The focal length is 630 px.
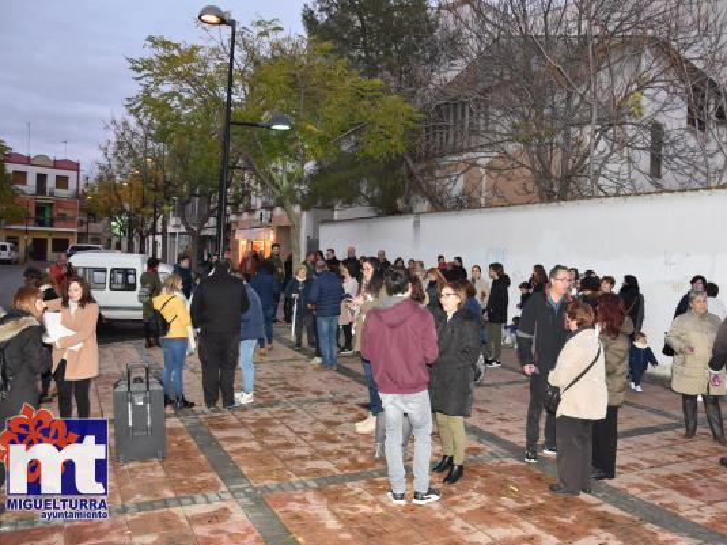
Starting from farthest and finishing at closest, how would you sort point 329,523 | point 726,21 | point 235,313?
point 726,21 → point 235,313 → point 329,523

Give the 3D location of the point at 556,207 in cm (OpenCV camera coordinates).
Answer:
(417, -141, 1348)

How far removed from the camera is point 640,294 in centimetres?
1047

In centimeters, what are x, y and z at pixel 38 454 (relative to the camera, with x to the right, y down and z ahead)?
(-245, 138, 479)

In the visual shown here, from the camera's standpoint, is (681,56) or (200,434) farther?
(681,56)

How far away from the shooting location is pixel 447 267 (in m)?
13.1

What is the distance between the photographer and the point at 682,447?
6901 millimetres

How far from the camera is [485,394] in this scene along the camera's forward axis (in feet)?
30.4

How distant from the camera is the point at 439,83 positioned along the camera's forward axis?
20016mm

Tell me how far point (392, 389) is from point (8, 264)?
58397mm

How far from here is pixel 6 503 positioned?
4.91m

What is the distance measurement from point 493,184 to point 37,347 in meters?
17.3

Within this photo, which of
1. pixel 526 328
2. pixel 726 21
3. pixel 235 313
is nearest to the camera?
pixel 526 328

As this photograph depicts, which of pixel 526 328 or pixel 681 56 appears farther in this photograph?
pixel 681 56

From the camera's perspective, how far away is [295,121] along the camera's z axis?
17.2 m

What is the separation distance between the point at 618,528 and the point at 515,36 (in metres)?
15.0

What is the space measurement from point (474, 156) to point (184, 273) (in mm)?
10285

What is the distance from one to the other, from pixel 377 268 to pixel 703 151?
11.2 metres

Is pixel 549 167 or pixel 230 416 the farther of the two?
pixel 549 167

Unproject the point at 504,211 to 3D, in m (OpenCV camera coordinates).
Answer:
(3.40, -1.47, 15.00)

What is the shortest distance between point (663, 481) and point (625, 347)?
131 centimetres

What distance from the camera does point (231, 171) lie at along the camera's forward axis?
2802 centimetres

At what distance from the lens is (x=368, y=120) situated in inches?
714
